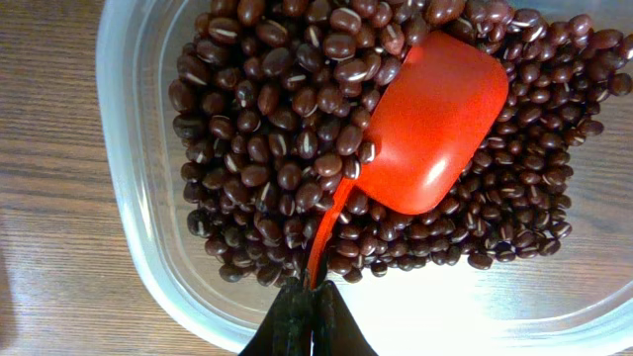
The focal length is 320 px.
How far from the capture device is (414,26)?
0.092m

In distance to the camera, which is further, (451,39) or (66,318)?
(66,318)

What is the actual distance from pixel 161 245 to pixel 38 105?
0.365ft

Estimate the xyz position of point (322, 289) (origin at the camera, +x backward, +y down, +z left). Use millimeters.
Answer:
(-82, 29, -2)

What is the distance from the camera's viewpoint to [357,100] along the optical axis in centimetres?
9.5

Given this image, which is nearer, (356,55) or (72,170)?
(356,55)

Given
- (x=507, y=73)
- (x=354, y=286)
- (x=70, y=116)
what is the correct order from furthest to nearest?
(x=354, y=286)
(x=70, y=116)
(x=507, y=73)

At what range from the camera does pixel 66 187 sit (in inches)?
6.08

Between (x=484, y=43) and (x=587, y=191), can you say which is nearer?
(x=484, y=43)

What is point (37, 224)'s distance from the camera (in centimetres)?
16.2

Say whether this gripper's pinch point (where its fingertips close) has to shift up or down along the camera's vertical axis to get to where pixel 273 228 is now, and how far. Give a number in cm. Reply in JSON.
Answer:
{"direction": "up", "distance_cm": 1.9}

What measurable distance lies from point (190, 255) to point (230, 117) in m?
0.098

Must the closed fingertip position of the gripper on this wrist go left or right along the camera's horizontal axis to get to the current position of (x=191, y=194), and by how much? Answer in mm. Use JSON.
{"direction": "left", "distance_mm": 39}

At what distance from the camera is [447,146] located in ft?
0.315

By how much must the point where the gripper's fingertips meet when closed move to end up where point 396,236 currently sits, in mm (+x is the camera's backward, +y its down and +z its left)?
(-18, -14, -29)

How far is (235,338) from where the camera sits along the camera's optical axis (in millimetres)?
93

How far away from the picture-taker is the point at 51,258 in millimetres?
169

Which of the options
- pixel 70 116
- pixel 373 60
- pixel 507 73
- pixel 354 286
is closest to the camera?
pixel 373 60

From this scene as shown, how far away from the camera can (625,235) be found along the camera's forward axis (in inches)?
6.65

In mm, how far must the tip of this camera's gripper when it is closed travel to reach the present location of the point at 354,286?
90

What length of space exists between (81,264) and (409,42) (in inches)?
7.55

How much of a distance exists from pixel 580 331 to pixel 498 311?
0.095 meters

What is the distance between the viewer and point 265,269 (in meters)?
0.105

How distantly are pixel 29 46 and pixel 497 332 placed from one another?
11.04 inches

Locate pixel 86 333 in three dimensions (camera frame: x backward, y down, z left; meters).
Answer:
(-0.189, 0.093, 0.135)

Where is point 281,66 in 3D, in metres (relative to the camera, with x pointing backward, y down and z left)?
(-0.092, -0.032, 0.009)

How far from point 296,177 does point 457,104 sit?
52 mm
